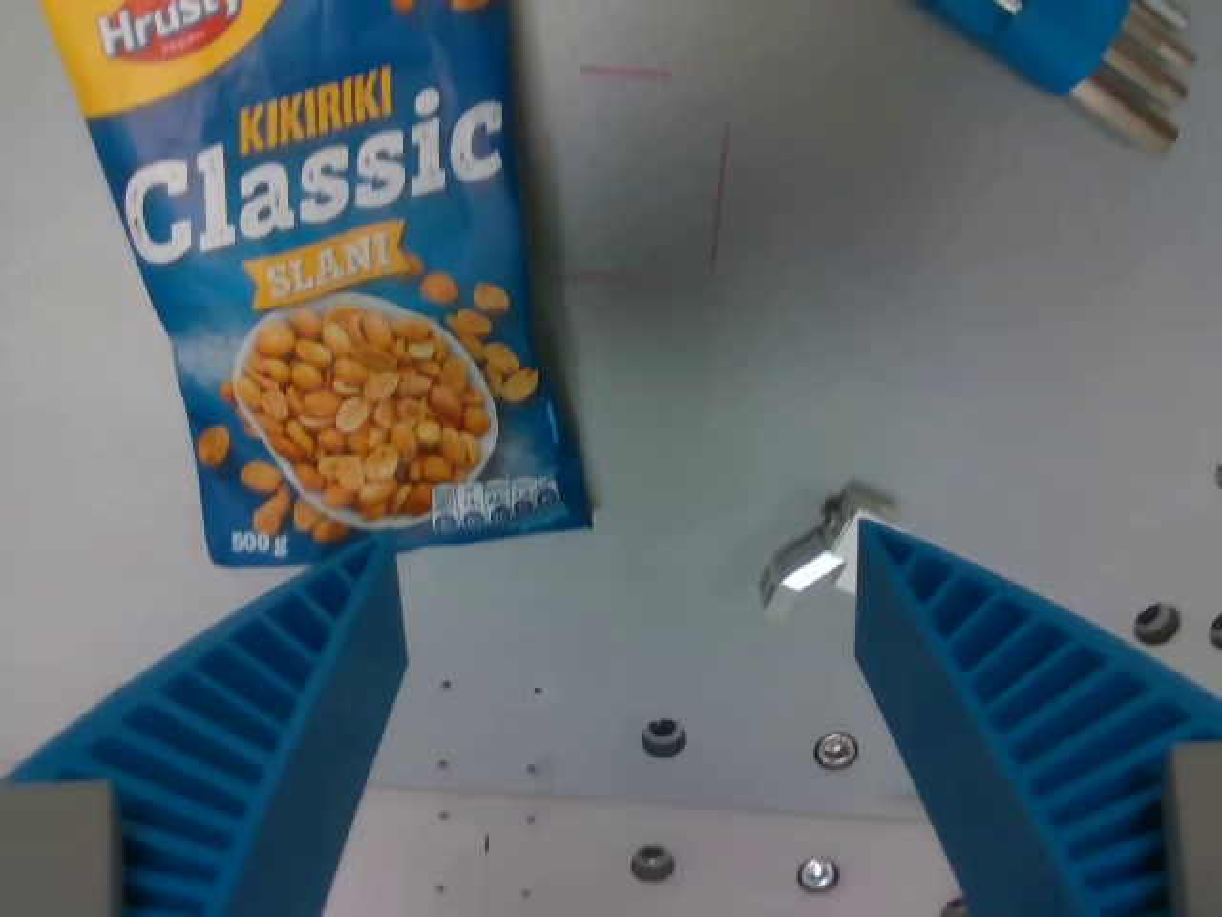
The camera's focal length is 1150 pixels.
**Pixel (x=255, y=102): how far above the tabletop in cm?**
2.8

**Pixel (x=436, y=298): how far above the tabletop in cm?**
3.7

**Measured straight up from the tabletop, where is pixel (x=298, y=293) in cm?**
3.1

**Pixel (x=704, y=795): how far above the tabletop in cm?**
0.0

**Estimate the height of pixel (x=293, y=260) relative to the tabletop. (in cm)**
3.0

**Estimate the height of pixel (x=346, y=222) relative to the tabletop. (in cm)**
3.3

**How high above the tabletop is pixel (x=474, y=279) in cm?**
3.8

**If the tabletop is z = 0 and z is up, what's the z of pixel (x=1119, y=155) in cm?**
0.0

